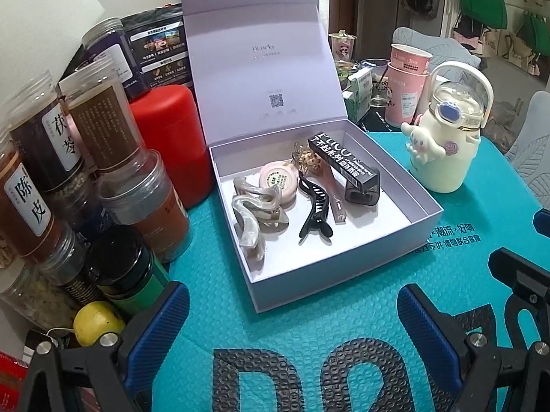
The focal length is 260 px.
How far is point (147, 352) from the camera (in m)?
0.07
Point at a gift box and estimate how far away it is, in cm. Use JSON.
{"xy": [267, 84], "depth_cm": 35.0}
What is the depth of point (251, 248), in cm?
26.3
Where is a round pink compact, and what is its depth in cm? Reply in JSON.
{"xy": [279, 173], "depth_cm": 33.1}
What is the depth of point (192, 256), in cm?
28.9
